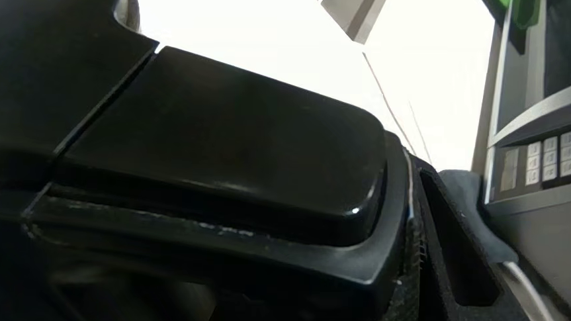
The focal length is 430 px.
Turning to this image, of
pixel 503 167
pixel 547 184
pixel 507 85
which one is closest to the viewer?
pixel 547 184

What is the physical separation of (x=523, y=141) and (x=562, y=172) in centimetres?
8.6

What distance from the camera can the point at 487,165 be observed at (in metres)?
0.56

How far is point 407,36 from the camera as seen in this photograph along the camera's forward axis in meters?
0.60

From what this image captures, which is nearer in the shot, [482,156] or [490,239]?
[490,239]

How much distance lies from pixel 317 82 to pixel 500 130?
0.29m

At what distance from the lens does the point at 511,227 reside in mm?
530

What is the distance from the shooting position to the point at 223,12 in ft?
1.35

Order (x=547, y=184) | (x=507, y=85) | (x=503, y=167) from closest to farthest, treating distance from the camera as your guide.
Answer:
(x=547, y=184) → (x=503, y=167) → (x=507, y=85)

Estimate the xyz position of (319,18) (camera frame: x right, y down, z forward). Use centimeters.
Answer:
(4.1, -16.2, 49.9)

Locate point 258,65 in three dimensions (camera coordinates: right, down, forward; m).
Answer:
(-0.025, -0.089, 0.416)

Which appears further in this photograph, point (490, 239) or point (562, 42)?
point (562, 42)

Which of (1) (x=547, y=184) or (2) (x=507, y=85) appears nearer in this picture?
(1) (x=547, y=184)

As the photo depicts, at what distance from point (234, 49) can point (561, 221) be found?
427 millimetres

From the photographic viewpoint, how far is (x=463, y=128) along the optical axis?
0.62 m

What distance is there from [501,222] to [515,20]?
402 millimetres

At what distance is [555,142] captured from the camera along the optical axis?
1.617 ft

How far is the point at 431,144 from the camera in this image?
0.56 metres

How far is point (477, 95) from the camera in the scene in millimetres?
676

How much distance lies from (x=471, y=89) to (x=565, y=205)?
0.27 meters

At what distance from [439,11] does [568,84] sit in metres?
0.23

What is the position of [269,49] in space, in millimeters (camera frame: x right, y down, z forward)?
(-14, -109, 432)

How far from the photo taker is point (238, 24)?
41.8 centimetres
